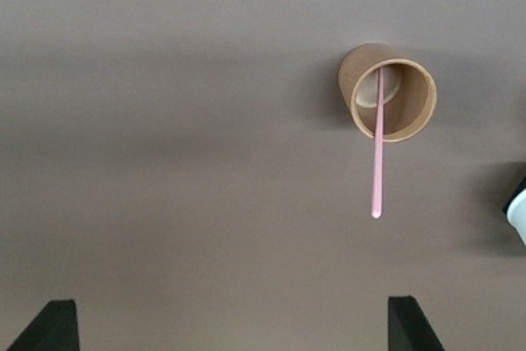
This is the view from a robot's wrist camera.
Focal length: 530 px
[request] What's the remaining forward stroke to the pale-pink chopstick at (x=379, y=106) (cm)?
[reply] Close to 37.8 centimeters.
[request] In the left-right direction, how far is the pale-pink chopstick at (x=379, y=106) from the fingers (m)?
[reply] Something like 0.127 meters to the right.
